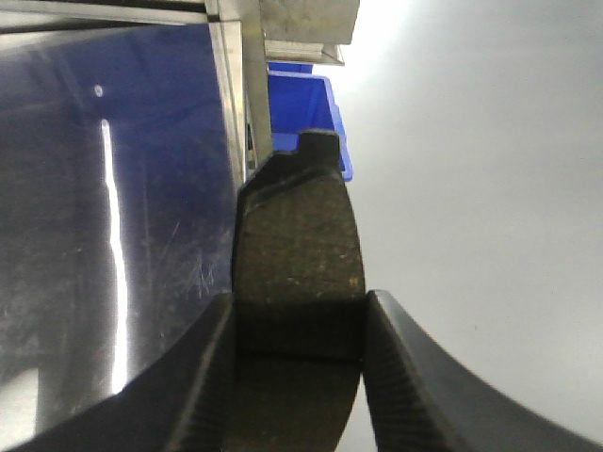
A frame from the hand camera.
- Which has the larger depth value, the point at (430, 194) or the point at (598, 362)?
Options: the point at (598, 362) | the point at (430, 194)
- the point at (430, 194)
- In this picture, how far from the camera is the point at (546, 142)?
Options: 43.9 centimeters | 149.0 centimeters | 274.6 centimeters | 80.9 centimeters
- 149.0 centimeters
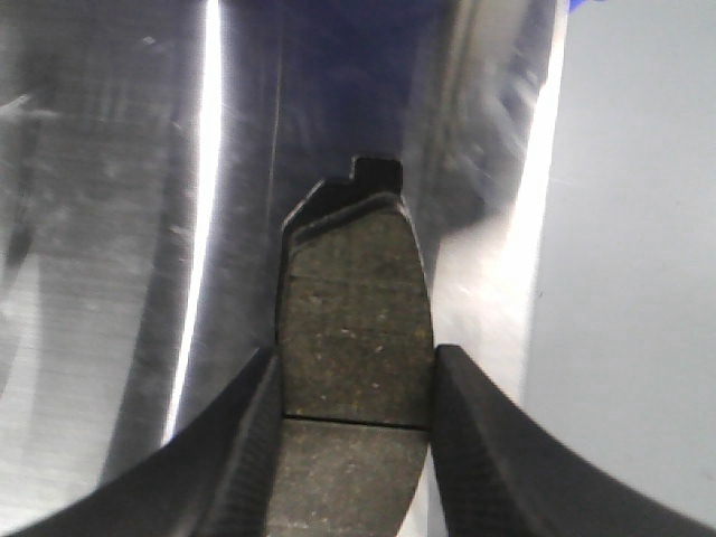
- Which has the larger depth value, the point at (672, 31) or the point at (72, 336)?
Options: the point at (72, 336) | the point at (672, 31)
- the point at (672, 31)
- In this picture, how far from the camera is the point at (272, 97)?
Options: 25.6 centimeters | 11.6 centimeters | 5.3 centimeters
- 25.6 centimeters
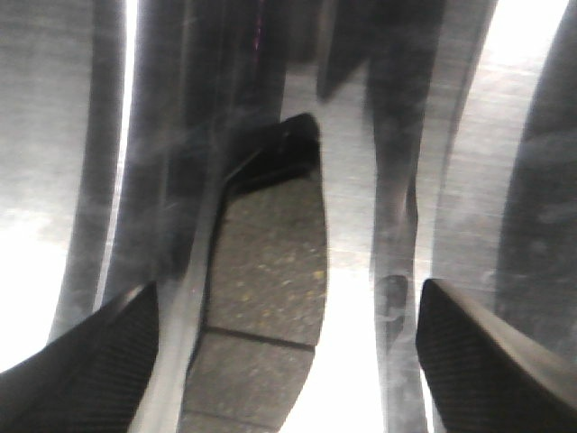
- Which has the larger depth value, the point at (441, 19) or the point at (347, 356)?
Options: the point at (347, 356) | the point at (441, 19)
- the point at (347, 356)
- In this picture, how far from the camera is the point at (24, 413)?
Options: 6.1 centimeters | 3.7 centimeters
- 6.1 centimeters
